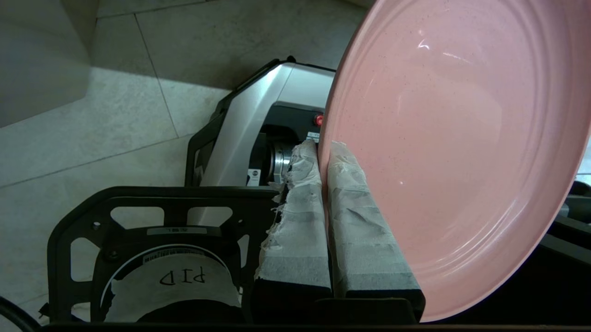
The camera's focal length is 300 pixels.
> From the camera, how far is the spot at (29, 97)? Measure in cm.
41.5 cm
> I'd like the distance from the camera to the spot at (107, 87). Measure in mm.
753 mm
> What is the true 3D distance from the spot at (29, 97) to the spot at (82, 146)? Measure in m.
0.406 m
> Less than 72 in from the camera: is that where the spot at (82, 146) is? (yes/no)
Yes
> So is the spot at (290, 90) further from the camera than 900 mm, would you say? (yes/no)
No
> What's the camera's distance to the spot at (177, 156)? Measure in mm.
868 mm
